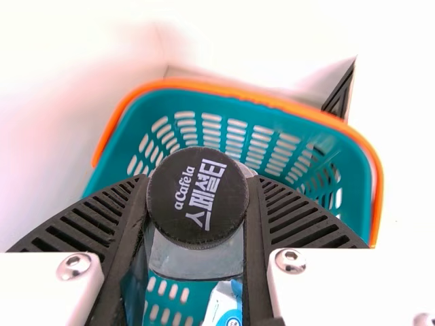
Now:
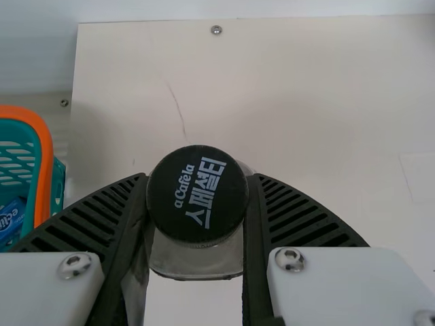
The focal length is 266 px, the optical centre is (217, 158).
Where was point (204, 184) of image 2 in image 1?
moved
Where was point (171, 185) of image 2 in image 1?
moved
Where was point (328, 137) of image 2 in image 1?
out of view
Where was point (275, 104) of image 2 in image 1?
out of view
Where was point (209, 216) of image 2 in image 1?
moved
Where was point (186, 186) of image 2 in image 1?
moved
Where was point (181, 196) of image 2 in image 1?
moved
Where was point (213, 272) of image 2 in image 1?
moved
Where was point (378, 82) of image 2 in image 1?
out of view
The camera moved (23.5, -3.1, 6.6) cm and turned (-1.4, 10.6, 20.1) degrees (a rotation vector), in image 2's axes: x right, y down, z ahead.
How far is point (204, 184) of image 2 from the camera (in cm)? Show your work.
In image 1: it moved, so can't triangulate
Estimated depth ≈ 10.1 cm
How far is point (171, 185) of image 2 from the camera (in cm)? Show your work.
In image 1: it moved, so can't triangulate
Estimated depth ≈ 10.1 cm
